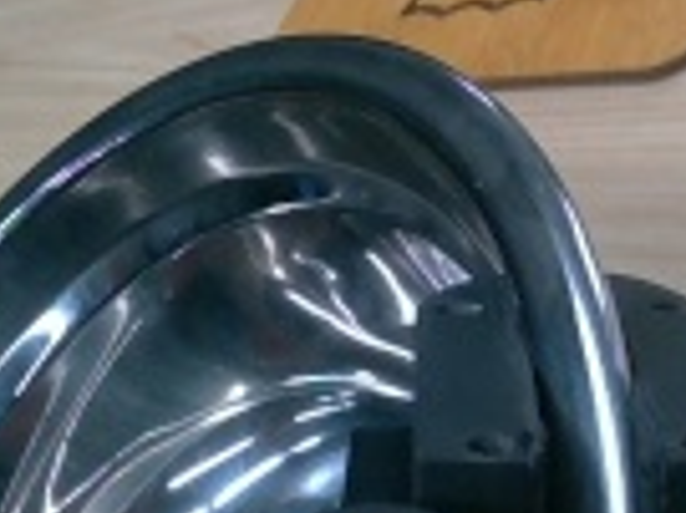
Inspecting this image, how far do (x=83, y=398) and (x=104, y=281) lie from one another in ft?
0.06

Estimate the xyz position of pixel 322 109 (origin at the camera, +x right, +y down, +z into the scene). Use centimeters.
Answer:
(-0.2, -1.8, 13.7)

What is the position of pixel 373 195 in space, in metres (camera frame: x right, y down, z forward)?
(0.004, -0.008, 0.148)

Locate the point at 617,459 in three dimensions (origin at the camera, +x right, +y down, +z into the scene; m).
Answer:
(0.020, 0.015, 0.077)

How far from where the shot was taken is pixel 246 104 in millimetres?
150

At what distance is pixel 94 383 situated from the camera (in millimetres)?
177

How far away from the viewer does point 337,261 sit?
162 millimetres

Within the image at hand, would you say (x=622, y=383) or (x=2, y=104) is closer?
(x=622, y=383)

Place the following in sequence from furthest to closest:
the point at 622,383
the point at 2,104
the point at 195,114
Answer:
the point at 2,104
the point at 195,114
the point at 622,383

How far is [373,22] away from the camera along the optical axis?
0.31 meters

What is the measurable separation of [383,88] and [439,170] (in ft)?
0.04

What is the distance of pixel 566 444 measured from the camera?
8.0cm

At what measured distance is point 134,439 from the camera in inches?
6.87

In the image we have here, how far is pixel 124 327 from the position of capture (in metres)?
0.18

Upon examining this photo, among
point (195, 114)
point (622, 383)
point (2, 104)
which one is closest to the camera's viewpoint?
point (622, 383)

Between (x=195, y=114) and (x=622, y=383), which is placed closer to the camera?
(x=622, y=383)

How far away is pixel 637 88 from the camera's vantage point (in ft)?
0.78

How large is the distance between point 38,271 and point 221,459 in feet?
0.14

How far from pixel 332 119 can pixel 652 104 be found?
0.387 feet

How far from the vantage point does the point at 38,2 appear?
45.9cm

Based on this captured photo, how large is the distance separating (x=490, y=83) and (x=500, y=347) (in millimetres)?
187
